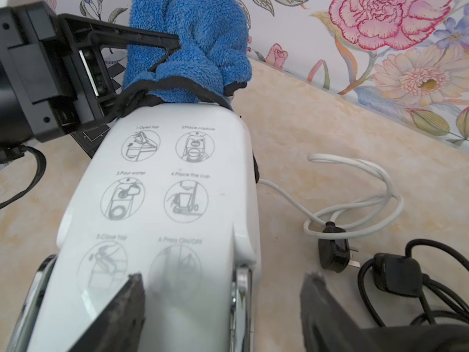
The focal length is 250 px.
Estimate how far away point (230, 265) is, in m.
0.104
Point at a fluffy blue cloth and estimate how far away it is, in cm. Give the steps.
Position in the image: (190, 35)
Edges: (129, 24), (248, 32)
Span in the image = sqrt((248 - 129)^2 + (32 - 24)^2) = 119 px
True span ≈ 9.1 cm
Depth = focal length * true span / span in the image = 250 * 9.1 / 119 = 19.1 cm
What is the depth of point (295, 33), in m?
0.494
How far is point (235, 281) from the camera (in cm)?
10.3
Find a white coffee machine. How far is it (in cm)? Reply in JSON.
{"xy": [167, 206], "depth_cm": 11.9}
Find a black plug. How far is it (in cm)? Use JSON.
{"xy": [395, 271], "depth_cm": 28.0}
